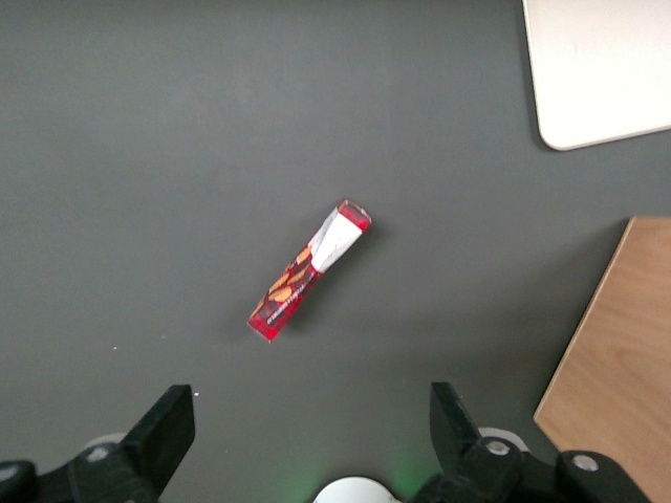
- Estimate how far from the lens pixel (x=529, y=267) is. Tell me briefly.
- That's 61.9cm.
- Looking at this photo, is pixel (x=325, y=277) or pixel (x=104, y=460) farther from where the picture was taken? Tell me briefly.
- The more distant is pixel (x=325, y=277).
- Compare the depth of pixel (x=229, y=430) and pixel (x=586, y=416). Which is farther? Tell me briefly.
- Pixel (x=229, y=430), by depth.
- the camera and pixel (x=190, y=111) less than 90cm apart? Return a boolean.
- True
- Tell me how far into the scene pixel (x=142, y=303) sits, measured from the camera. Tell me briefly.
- Approximately 64.0cm.
